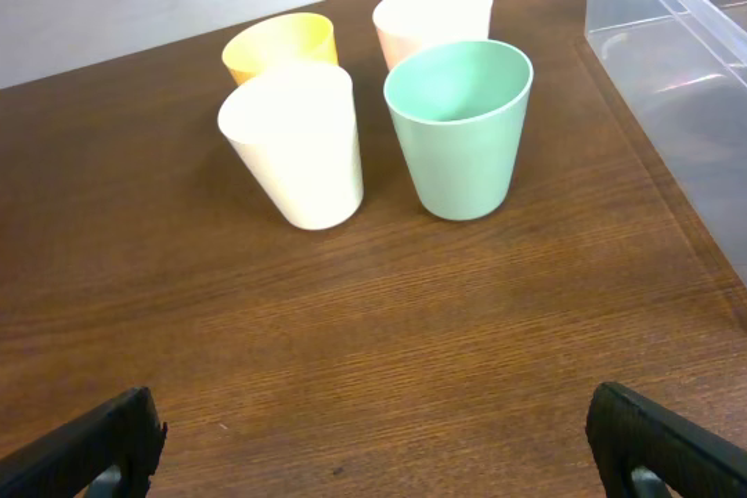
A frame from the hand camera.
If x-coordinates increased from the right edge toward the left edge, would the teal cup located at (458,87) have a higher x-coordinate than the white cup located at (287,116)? No.
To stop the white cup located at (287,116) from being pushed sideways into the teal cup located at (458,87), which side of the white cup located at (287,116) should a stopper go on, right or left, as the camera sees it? Right.
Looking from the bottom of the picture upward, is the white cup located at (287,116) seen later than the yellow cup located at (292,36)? No.
